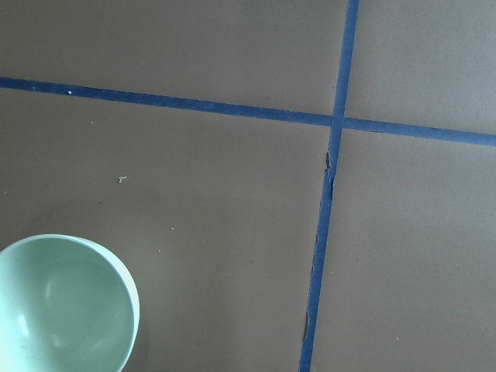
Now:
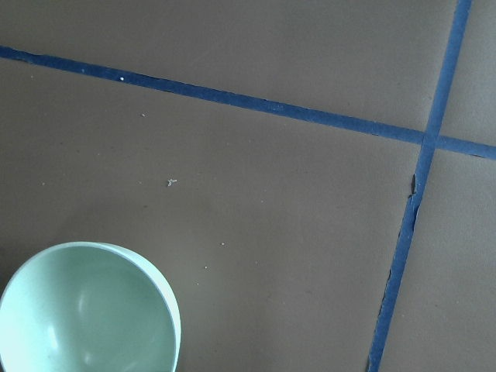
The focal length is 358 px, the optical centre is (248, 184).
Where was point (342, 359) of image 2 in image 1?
[285, 317]
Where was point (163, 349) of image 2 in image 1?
[126, 326]
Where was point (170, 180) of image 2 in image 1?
[121, 178]
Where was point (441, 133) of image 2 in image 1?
[345, 115]
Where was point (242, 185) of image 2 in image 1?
[184, 175]
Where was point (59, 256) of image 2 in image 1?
[23, 253]
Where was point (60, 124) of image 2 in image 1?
[17, 137]
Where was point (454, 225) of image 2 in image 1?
[364, 191]
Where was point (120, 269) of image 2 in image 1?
[81, 259]
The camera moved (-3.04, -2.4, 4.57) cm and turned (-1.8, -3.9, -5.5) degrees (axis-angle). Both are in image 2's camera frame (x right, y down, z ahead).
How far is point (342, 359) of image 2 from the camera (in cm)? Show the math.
Same point in image 1: (285, 317)
Lens distortion: small
With the camera's turn undone = (285, 317) rotated by (1.8, 3.9, 5.5) degrees = (297, 309)
Parallax in y = 309 − 359 = -50 px
Pixels from centre = 309 − 184 = 125 px
Depth = (focal length × move down − pixels from centre × move ahead) ÷ parallax = (358 × (-2.4) − 125 × 4.57) ÷ (-50) = (-859.2 − 571.25) ÷ (-50) = -1430.45 ÷ (-50) = 28.6 cm
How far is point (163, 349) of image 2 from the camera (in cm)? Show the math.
Same point in image 1: (126, 326)
Lens distortion: small
With the camera's turn undone = (126, 326) rotated by (1.8, 3.9, 5.5) degrees = (142, 300)
Parallax in y = 300 − 349 = -49 px
Pixels from centre = 300 − 184 = 116 px
Depth = (focal length × move down − pixels from centre × move ahead) ÷ parallax = (358 × (-2.4) − 116 × 4.57) ÷ (-49) = (-859.2 − 530.12) ÷ (-49) = -1389.32 ÷ (-49) = 28.4 cm
